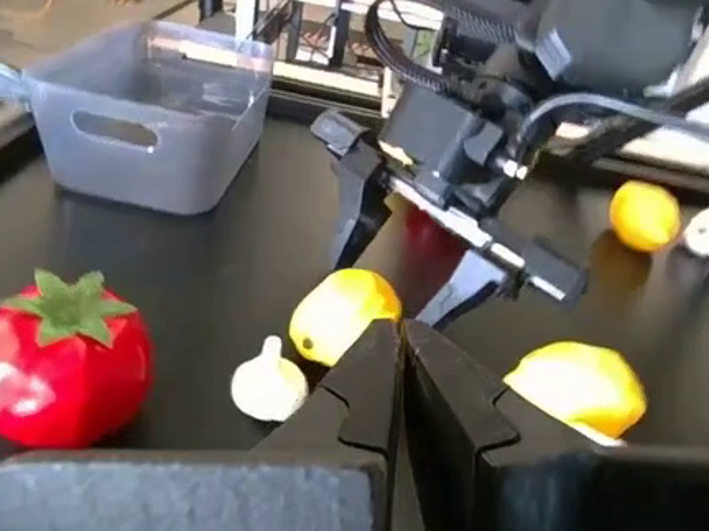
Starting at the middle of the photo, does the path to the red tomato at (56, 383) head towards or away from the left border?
towards
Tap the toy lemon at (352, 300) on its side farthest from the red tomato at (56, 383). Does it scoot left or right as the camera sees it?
left
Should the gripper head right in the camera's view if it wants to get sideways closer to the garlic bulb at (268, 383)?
no
